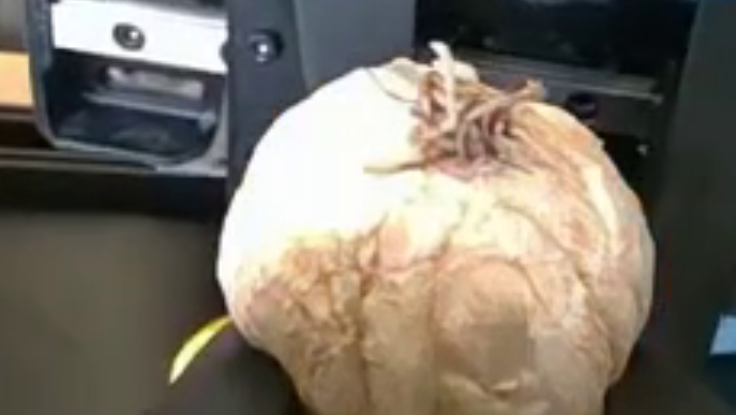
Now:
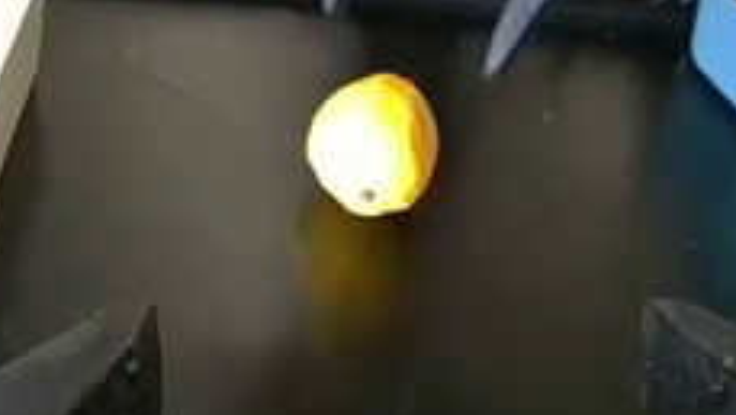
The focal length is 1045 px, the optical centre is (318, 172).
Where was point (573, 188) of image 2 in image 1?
hidden
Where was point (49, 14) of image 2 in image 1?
out of view
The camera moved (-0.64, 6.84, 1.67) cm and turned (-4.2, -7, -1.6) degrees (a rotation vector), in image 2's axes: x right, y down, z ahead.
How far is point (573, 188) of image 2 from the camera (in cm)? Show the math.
Match in image 1: hidden, so can't triangulate
Estimated depth ≈ 45.9 cm
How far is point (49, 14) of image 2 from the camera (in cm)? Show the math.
Match in image 1: out of view, so can't triangulate
Estimated depth ≈ 52.6 cm
